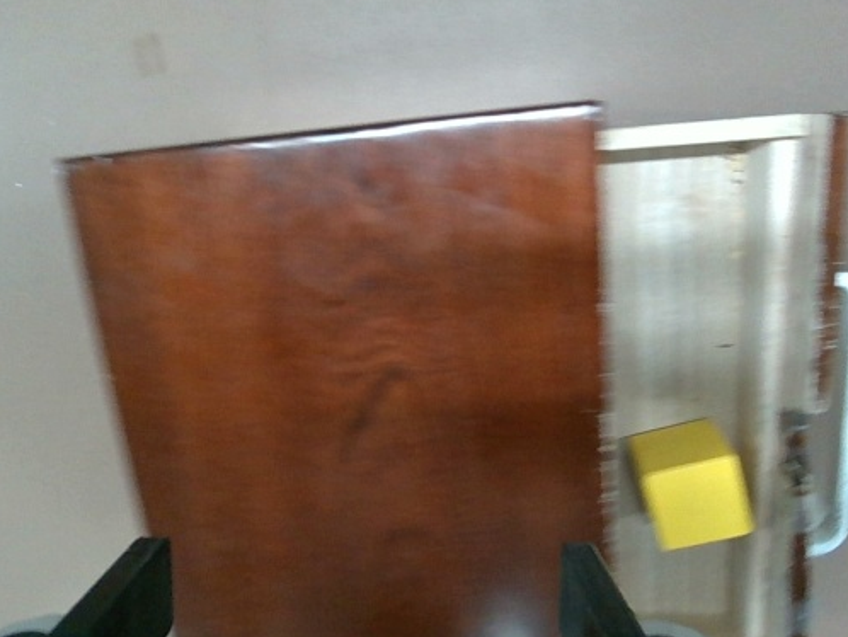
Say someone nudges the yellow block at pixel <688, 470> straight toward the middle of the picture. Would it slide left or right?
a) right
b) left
b
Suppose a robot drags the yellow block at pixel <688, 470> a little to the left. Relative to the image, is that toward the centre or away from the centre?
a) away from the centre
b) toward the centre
b
